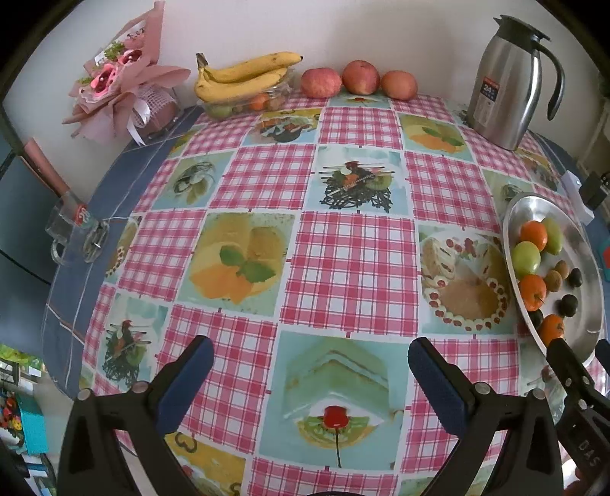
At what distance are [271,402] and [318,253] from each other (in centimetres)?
14.5

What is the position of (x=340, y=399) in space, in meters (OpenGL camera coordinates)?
(0.025, -0.107, -0.169)

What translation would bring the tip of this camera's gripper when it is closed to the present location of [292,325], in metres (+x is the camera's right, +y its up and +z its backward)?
(-0.014, -0.015, -0.071)

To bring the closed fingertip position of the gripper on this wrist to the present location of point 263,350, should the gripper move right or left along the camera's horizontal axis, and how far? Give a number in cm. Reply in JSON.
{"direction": "left", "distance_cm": 4.0}

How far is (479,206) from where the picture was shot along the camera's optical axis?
9.10 inches

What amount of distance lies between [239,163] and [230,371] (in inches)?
10.84

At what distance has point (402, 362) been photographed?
0.176 metres

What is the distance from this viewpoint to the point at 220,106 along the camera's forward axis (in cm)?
35.1

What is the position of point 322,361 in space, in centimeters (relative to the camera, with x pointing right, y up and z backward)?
(1.1, -7.8, -18.5)

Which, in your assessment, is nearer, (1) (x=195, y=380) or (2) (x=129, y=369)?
(1) (x=195, y=380)

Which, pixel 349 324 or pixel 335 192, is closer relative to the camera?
pixel 349 324

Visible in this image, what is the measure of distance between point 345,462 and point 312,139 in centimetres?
38.8

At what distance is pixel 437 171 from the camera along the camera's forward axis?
0.259 m

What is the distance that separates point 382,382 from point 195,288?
20.5 cm

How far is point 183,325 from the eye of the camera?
0.697 feet

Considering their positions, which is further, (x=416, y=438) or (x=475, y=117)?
(x=475, y=117)

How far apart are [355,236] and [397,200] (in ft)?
0.235

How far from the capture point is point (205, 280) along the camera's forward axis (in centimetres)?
23.2

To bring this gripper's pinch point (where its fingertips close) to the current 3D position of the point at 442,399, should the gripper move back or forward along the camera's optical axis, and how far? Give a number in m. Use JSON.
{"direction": "back", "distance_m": 0.063}

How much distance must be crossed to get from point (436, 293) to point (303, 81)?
42.9 cm

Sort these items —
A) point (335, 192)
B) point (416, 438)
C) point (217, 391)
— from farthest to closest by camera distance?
point (335, 192)
point (217, 391)
point (416, 438)

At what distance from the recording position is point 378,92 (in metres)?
0.375

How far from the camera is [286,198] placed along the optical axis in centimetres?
26.5

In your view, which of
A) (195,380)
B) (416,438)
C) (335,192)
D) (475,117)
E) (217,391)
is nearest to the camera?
(195,380)

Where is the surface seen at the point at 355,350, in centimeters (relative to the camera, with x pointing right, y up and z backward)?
(3.9, -6.9, -18.6)

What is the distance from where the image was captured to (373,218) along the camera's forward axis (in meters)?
0.239

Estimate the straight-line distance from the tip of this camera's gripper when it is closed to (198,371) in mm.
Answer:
66
